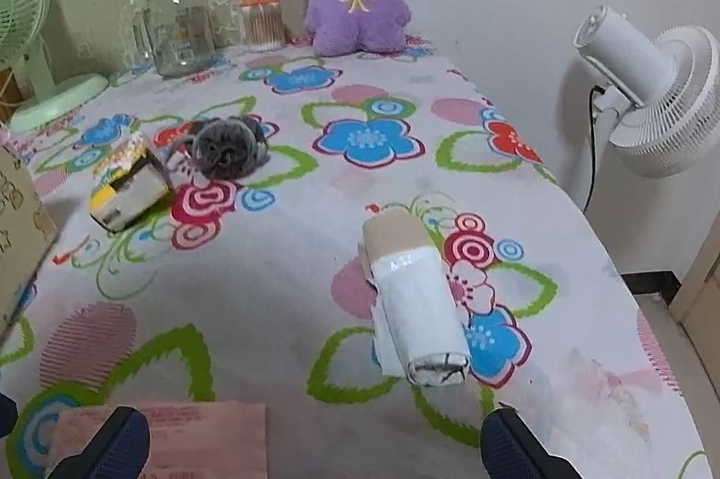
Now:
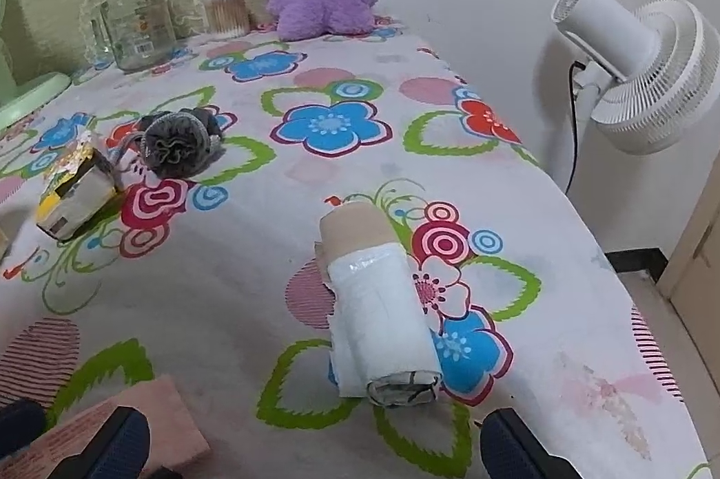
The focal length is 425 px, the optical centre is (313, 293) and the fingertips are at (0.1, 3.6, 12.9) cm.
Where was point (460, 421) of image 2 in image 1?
[486, 401]
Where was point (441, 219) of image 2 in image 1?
[469, 228]
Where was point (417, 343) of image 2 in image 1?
[450, 331]
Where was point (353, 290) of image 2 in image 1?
[393, 285]
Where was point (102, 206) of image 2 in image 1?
[154, 202]
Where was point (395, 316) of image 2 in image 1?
[431, 308]
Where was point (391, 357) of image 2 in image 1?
[428, 341]
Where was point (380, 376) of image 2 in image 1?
[419, 356]
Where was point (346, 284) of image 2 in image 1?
[387, 280]
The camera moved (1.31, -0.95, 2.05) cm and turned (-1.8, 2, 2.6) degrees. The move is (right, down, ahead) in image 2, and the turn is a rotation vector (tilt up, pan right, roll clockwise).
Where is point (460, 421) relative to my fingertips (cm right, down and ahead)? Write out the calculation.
Same point in image 1: (486, 401)
Lens distortion: significant, but it mostly cancels in the depth
Corrected for the turn = (486, 401) rotated by (1.8, -2, -2.6) degrees = (472, 378)
Parallax in y = 378 - 421 = -43 px
Pixels from centre = 378 - 293 = 85 px
Depth = (focal length * move down - pixels from centre * move ahead) / parallax = (425 * (-0.95) - 85 * 2.05) / (-43) = (-403.75 - 174.25) / (-43) = -578 / (-43) = 13.4 cm
Right of the camera: about 5.0 cm
Down from the camera: about 4.3 cm
Offset = (right, down, depth) - fingertips = (5.0, 4.3, 13.4) - (0.1, 3.6, 12.9) = (4.9, 0.7, 0.5) cm
Between the fingers? maybe
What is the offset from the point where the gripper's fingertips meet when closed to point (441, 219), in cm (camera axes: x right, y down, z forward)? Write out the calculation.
Same point in image 1: (469, 228)
Lens distortion: small
Corrected for the turn = (469, 228) rotated by (1.8, -2, -2.6) degrees = (450, 208)
Parallax in y = 208 - 219 = -11 px
Pixels from centre = 208 - 293 = -85 px
Depth = (focal length * move down - pixels from centre * move ahead) / parallax = (425 * (-0.95) - (-85) * 2.05) / (-11) = (-403.75 - (-174.25)) / (-11) = -229.5 / (-11) = 20.9 cm
Right of the camera: about 6.6 cm
Down from the camera: about -3.8 cm
Offset = (right, down, depth) - fingertips = (6.6, -3.8, 20.9) - (0.1, 3.6, 12.9) = (6.5, -7.4, 8.0) cm
Between the fingers? no
